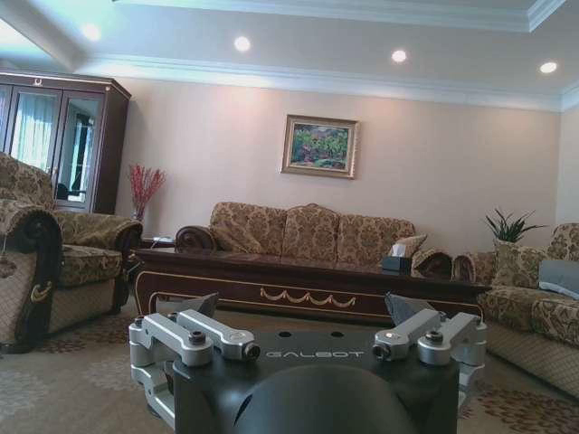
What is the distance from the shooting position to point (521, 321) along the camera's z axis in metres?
1.910

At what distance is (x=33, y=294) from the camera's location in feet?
5.255

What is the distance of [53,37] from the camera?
12.046ft

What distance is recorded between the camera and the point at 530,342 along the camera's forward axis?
1.885 m

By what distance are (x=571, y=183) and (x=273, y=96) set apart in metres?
3.253

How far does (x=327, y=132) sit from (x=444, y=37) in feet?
4.553

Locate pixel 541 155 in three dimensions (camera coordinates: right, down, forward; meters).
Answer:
(2.773, -0.706, 3.785)

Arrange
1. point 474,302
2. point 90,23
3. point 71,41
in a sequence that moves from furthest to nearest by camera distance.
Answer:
point 71,41 > point 90,23 > point 474,302

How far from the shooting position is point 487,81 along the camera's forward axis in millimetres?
3754

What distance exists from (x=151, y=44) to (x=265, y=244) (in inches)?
95.78

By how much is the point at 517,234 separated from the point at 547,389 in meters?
2.030

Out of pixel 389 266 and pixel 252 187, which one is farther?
pixel 252 187

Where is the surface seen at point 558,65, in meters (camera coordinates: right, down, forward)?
(2.606, -1.476, 3.337)

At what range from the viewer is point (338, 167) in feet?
12.661

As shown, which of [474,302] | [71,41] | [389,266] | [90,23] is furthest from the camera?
[71,41]

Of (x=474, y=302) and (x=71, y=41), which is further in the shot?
(x=71, y=41)

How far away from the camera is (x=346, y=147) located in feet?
12.674

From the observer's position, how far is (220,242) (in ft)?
9.931

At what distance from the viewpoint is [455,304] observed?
1.660 meters

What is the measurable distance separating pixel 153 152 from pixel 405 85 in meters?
2.897

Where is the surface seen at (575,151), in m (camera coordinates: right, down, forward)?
(2.986, -0.708, 3.595)

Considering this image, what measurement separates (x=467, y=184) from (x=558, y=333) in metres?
2.405

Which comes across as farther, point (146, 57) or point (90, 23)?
point (146, 57)
